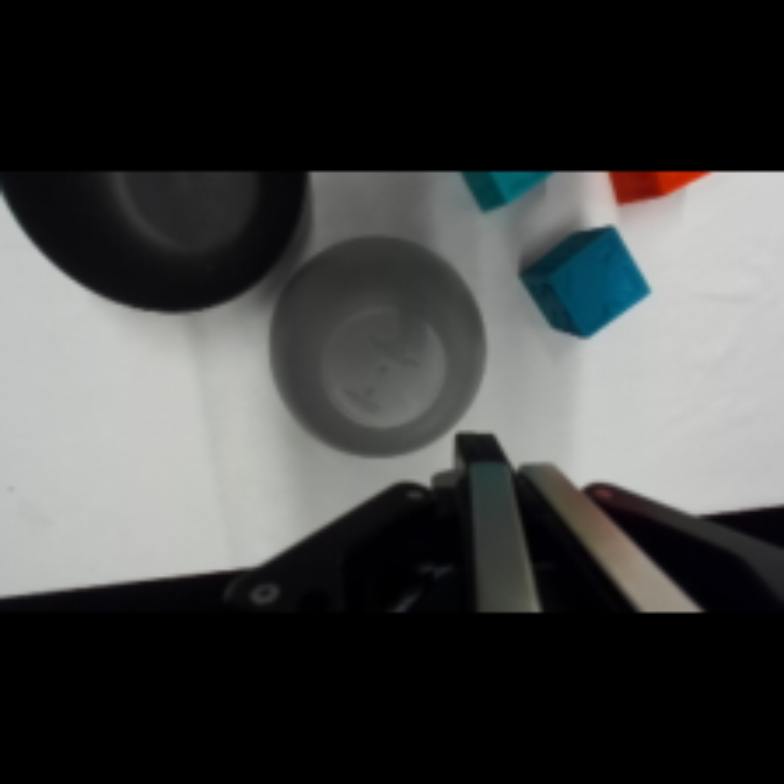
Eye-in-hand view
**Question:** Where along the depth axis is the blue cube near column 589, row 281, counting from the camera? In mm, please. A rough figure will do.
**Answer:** 299

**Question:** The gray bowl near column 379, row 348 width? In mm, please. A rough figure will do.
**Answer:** 154

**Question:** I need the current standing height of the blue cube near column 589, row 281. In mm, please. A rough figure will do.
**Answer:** 51

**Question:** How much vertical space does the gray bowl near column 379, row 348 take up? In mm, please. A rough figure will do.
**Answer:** 63

